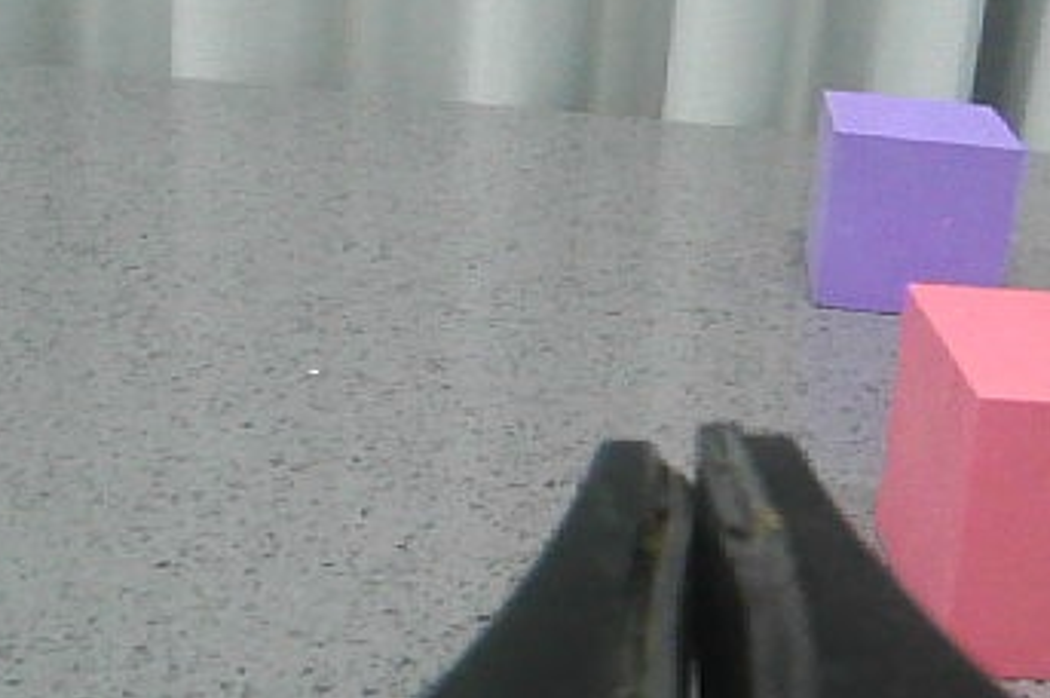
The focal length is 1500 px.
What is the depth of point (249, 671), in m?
0.278
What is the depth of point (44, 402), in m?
0.373
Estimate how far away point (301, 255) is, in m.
0.489
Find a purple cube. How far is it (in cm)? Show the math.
Pixel: (913, 172)
Opposite edges: (816, 196), (1014, 216)
Apparent size = √((1014 - 816)² + (216 - 196)²) = 199 px
Physical size ≈ 6.4 cm
Distance = focal length · physical size / apparent size = 1500 · 6.4 / 199 = 48.2 cm
